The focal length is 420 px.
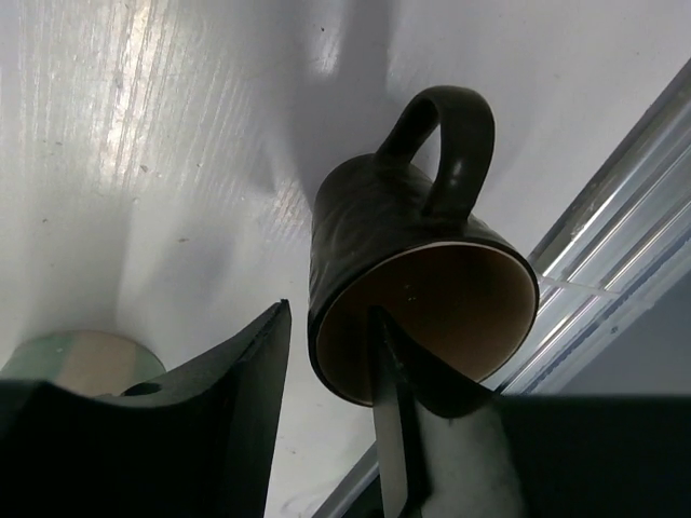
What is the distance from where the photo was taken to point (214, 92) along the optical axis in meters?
0.14

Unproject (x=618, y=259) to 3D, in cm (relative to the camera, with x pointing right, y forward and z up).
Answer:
(15.2, 23.1, 0.1)

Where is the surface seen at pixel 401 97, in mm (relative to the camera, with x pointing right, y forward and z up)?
(21, 158, 62)

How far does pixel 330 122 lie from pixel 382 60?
0.03m

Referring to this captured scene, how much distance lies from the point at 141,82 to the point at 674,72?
0.674 feet

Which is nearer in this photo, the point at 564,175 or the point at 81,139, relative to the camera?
the point at 81,139

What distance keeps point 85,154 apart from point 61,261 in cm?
5.2

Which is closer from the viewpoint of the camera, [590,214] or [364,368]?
[364,368]

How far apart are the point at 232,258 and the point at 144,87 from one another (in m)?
0.08

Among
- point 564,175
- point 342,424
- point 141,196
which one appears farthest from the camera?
point 342,424

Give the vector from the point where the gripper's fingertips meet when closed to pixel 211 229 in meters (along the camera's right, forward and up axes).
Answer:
(-0.050, 0.029, 0.031)

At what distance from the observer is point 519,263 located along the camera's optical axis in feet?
0.37

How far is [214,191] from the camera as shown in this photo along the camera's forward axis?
16.8cm

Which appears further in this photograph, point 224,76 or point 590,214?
point 590,214

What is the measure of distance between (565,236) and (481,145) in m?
0.14

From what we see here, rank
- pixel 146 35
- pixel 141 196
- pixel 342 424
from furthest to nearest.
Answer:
pixel 342 424 > pixel 141 196 > pixel 146 35

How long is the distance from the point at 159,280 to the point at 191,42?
0.10 meters

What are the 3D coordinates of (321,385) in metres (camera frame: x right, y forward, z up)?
(-0.014, 0.258, -0.076)

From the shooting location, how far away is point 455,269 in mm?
151

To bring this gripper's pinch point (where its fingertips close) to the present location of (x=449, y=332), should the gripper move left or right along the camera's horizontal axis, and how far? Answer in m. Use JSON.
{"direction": "right", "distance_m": 0.044}

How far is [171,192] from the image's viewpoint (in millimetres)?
165

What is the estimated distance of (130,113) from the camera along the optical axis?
0.476 feet

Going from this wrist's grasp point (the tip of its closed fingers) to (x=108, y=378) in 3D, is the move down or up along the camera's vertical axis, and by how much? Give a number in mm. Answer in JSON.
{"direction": "down", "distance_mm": 32}

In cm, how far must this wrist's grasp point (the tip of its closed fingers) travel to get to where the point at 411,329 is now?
3.4

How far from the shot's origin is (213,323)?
0.21m

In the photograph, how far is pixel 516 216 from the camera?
0.20 metres

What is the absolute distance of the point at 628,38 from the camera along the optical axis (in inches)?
6.25
